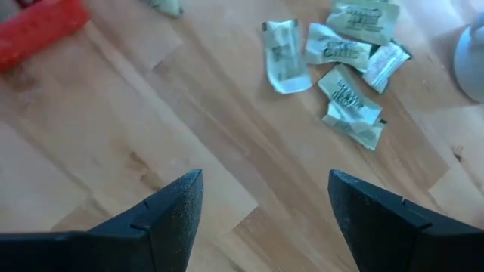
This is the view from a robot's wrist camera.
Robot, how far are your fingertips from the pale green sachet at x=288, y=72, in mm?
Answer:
126 mm
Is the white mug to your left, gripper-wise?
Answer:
No
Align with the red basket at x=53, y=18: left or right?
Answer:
Left
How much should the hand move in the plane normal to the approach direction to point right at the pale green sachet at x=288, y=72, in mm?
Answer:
26 mm right, then 34 mm up
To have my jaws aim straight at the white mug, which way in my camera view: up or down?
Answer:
Up
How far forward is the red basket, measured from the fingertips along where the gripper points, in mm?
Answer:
88 mm
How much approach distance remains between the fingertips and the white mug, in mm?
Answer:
136 mm
